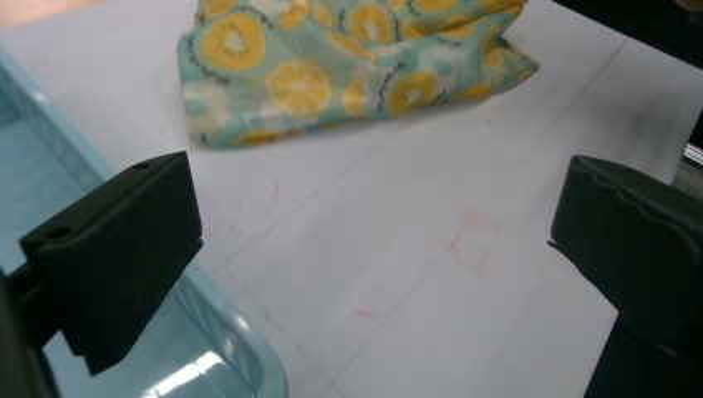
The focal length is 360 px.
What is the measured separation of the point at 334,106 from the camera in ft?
0.905

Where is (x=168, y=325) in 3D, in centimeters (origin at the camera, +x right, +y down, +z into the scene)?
(-9.7, 6.7, 18.9)

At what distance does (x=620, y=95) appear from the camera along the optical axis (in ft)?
1.271

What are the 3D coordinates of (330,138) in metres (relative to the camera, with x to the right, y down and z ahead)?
(-0.017, -0.049, 0.289)

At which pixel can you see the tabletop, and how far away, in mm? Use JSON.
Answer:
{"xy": [473, 241], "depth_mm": 253}

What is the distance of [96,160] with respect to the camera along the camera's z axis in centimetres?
14.8

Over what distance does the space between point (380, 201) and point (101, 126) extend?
0.692 ft

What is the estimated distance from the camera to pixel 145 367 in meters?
0.177

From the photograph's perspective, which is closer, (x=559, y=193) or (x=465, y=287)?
(x=465, y=287)

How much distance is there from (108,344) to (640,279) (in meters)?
0.096

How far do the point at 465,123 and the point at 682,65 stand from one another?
1.156 feet

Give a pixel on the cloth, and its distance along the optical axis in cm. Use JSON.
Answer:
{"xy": [349, 67], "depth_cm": 27.5}

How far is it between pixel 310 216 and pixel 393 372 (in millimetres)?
109

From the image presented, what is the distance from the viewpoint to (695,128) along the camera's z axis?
1.226ft

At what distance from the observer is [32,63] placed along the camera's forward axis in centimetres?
28.8

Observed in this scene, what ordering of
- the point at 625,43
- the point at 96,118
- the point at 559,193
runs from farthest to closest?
the point at 625,43
the point at 559,193
the point at 96,118

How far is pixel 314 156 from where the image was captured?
27.5cm

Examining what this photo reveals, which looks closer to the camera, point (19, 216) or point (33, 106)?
point (33, 106)

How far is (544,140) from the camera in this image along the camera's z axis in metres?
0.325
